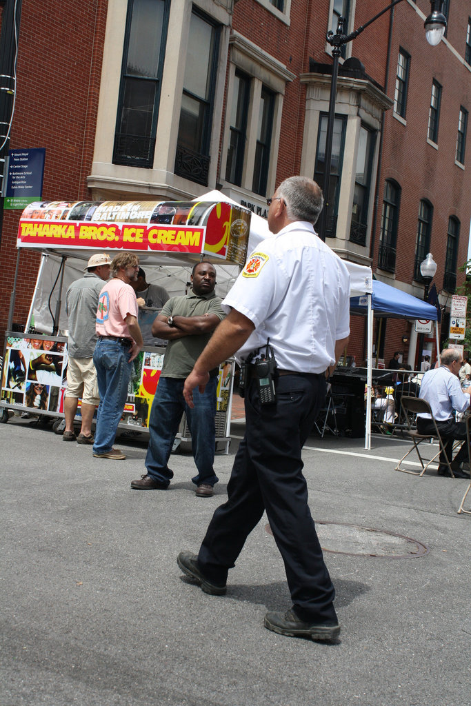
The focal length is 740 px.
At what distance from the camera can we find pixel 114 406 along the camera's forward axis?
739 cm

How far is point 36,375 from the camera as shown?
9500 mm

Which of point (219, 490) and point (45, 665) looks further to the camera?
point (219, 490)

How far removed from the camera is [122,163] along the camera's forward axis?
14398 mm

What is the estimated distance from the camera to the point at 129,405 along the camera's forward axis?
890 cm

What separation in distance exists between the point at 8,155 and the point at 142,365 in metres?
3.18

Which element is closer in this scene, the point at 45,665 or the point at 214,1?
the point at 45,665

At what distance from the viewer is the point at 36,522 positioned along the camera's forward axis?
15.7 feet

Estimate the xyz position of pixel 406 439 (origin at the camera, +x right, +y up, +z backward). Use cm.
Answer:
(321, -162, -1391)

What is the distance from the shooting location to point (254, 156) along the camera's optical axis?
1827 centimetres

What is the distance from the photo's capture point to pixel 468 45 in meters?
30.4

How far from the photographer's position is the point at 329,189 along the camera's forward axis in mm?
21484

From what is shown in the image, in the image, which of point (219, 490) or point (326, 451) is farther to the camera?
point (326, 451)

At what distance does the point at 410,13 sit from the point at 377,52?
3.26m

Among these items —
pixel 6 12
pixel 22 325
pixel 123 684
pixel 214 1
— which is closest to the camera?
pixel 123 684

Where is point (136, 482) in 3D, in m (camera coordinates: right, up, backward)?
(-0.82, -1.06, -6.09)

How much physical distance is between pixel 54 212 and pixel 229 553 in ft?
23.5

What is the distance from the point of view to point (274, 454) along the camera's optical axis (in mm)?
3414

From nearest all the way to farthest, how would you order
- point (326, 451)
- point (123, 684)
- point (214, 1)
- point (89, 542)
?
point (123, 684) → point (89, 542) → point (326, 451) → point (214, 1)

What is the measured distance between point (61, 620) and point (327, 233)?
18.7m

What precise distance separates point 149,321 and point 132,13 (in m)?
7.80

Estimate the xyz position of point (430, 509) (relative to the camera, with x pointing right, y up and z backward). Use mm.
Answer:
(1807, -1452, -6859)

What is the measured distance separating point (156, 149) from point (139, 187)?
2.75ft
